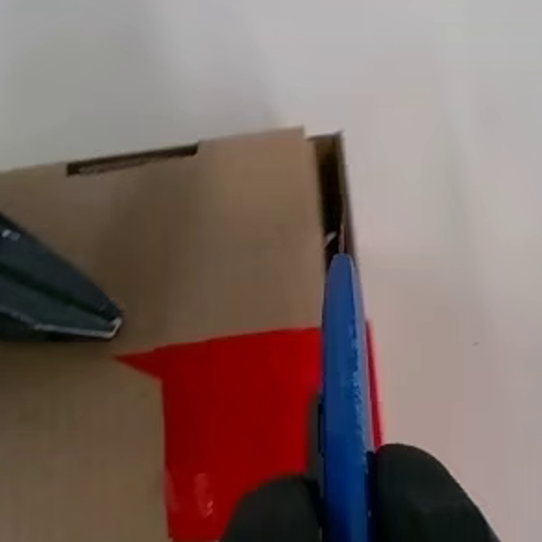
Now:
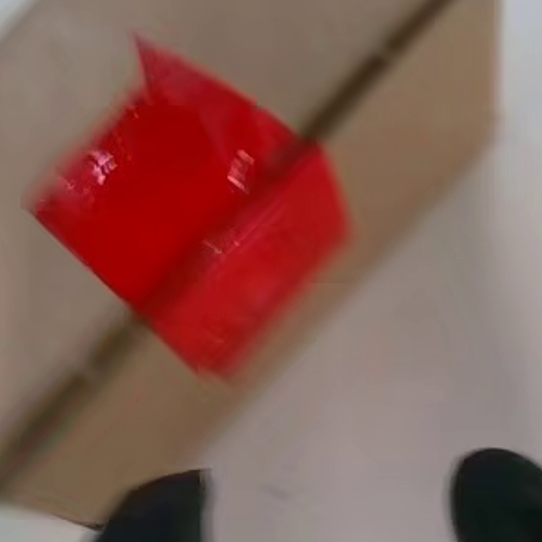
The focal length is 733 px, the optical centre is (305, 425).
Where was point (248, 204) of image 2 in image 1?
moved
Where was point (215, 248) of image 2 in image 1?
moved
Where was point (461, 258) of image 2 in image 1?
hidden
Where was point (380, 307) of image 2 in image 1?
hidden
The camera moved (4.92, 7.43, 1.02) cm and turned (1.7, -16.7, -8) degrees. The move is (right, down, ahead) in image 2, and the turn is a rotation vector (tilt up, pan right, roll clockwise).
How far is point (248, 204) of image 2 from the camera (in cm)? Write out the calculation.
Match in image 1: it moved, so can't triangulate
Estimated depth ≈ 13.8 cm
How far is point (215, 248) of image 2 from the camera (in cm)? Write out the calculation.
Match in image 1: it moved, so can't triangulate
Estimated depth ≈ 13.8 cm
